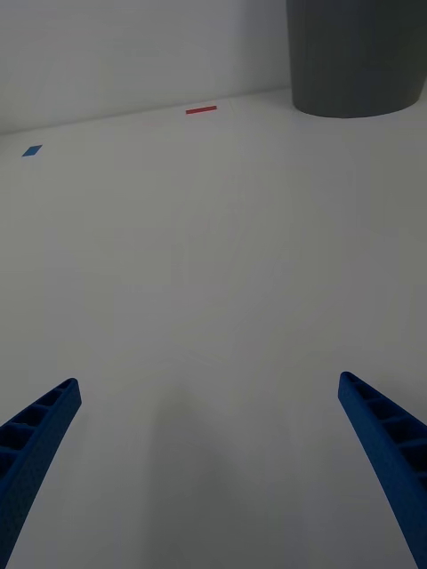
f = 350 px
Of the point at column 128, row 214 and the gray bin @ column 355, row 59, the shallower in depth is the point at column 128, row 214.
